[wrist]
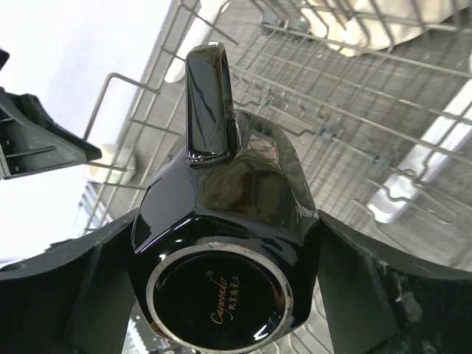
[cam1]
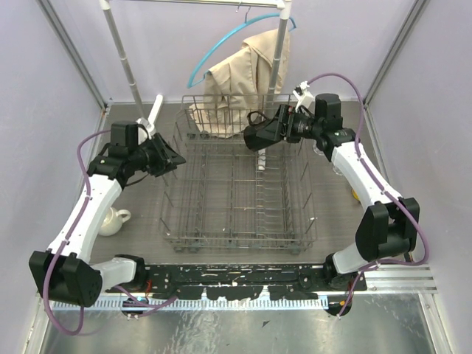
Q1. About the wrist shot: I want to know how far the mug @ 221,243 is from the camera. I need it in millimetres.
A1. The scene depth at the mug @ 221,243 is 82 mm.

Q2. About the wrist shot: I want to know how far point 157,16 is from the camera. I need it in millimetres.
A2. Point 157,16 is at a depth of 738 mm.

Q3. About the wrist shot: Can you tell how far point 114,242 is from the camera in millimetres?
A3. In camera coordinates, point 114,242 has a depth of 104 mm.

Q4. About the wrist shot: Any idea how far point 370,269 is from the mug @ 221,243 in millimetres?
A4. The 3D distance between point 370,269 and the mug @ 221,243 comes to 43 mm.

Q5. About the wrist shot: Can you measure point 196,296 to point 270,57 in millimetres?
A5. From point 196,296 to point 270,57 it is 442 mm.

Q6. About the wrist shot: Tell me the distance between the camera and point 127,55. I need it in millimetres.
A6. Seen from the camera, point 127,55 lies at a depth of 744 mm.

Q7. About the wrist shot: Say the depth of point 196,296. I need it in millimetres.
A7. Judging by eye, point 196,296 is 90 mm from the camera.

